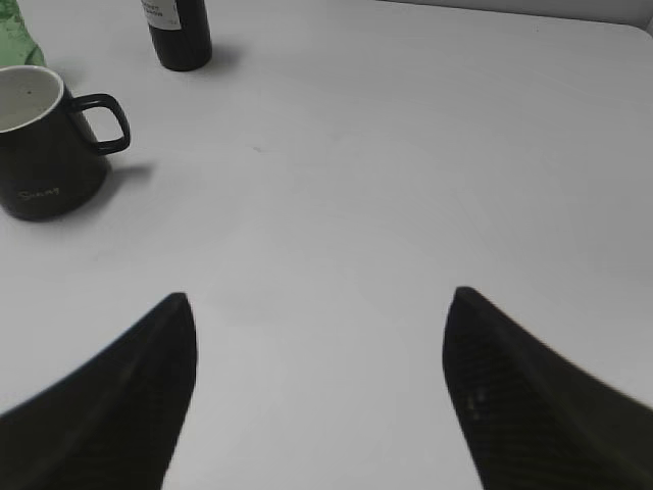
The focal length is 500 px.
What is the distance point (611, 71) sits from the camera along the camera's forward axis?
532mm

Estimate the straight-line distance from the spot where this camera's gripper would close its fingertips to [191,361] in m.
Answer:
0.031

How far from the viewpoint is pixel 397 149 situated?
1.493ft

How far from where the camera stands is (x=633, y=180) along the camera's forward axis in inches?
17.07

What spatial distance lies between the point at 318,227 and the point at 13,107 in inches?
10.16

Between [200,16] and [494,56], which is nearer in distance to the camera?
[200,16]

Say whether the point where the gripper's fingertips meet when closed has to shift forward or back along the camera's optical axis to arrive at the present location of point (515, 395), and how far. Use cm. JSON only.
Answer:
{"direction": "back", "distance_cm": 3.5}

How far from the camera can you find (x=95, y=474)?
0.225 ft

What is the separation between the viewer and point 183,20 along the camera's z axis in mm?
485

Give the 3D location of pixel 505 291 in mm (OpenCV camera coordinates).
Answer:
(128, 47, 363)

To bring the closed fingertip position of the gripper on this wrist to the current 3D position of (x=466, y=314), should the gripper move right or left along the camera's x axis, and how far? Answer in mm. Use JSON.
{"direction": "right", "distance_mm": 30}

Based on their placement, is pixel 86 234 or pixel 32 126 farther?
pixel 86 234

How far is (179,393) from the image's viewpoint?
0.351 feet

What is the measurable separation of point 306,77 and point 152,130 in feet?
0.541

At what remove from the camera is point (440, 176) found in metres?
0.435

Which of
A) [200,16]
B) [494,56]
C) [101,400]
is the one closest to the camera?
[101,400]

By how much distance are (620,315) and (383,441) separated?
191mm

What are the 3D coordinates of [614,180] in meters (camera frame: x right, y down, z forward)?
(0.245, -0.040, 0.433)

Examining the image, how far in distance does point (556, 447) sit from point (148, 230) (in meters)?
0.366

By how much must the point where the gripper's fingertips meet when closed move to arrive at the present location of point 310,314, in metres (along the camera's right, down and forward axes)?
(-0.011, 0.036, 0.227)

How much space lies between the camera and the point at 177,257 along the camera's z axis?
1.237ft

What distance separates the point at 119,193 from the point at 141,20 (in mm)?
273

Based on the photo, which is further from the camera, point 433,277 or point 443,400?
point 433,277

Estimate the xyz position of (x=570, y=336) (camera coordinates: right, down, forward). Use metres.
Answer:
(0.164, 0.074, 0.342)

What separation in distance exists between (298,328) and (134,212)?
0.554ft

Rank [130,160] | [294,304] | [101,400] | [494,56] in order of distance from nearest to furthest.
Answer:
[101,400] → [294,304] → [130,160] → [494,56]

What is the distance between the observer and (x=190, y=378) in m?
0.115
